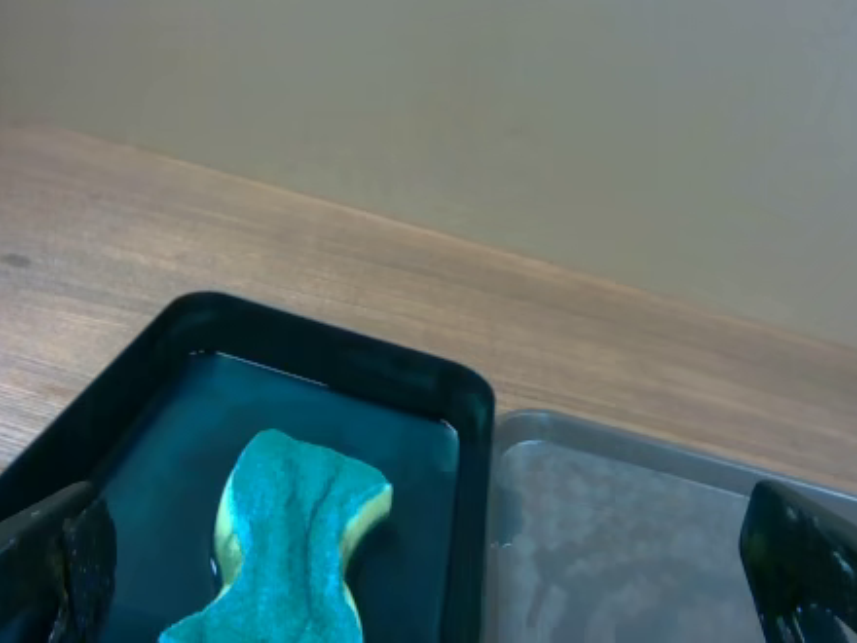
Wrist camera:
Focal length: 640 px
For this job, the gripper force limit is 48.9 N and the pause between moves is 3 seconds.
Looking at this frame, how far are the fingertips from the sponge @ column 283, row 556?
About 16.7 cm
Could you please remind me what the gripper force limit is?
48.9 N
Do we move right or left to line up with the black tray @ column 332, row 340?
Left
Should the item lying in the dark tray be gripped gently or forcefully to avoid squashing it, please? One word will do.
Gently
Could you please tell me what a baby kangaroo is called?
A joey
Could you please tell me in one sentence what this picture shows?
A teal and yellow sponge lies in a dark tray beside a grey tray on a wooden surface, with dark gripper fingers at the edges.
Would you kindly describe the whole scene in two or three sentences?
Two shallow trays sit side by side on a brown wooden surface in front of a plain, pale wall. The dark tray on the left holds a sponge with a teal top and yellow sides, while the visible part of the grey tray on the right looks empty. Dark, shiny gripper fingers reach in from the left and right edges.
